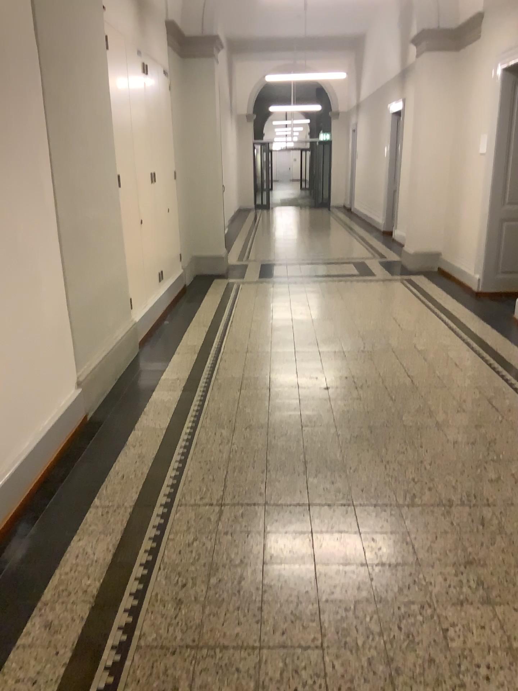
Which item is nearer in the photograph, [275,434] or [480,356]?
[275,434]

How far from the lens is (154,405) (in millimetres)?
3846

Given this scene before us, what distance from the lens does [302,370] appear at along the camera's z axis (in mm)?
4422

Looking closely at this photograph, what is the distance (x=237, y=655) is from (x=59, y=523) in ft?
3.57

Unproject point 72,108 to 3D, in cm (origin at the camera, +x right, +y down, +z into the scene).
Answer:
(-112, -139, 347)

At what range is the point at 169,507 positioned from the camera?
2.65 meters

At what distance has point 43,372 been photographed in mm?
2959

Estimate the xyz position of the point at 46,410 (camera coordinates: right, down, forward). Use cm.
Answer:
(-109, 37, 296)

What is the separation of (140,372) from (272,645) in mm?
2850

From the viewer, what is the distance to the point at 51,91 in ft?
10.2

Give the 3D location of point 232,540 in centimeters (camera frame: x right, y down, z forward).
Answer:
(-11, 85, 241)

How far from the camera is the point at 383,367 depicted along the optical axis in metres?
4.42

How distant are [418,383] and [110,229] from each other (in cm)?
250

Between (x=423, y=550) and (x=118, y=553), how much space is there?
1236 mm

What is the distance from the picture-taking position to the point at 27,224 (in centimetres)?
277

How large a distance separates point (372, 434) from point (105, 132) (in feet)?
9.23

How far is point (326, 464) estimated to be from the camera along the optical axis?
119 inches

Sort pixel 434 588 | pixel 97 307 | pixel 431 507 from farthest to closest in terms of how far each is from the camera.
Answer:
pixel 97 307 → pixel 431 507 → pixel 434 588

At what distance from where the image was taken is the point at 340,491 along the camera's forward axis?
2.76 metres

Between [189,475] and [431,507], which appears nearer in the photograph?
[431,507]

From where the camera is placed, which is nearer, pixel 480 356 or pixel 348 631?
pixel 348 631

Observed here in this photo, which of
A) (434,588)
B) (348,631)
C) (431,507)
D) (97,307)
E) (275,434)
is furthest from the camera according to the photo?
(97,307)

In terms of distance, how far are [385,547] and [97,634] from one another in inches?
45.1
